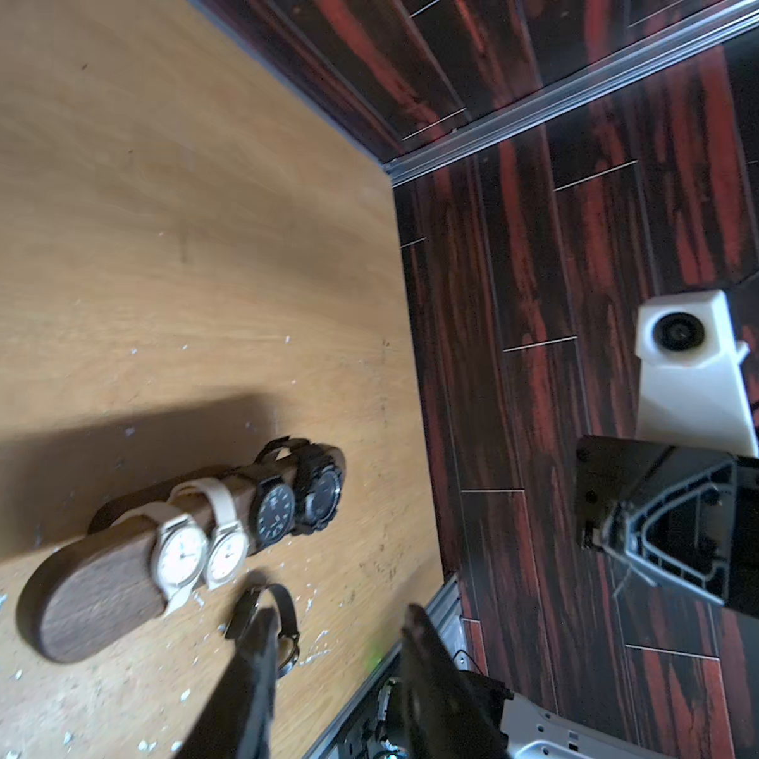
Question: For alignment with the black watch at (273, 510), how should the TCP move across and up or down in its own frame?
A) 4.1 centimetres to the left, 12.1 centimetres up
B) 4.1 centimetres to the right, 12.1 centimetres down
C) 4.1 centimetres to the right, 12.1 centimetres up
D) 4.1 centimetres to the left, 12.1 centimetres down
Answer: D

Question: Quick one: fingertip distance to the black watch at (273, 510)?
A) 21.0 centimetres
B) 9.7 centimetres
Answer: A

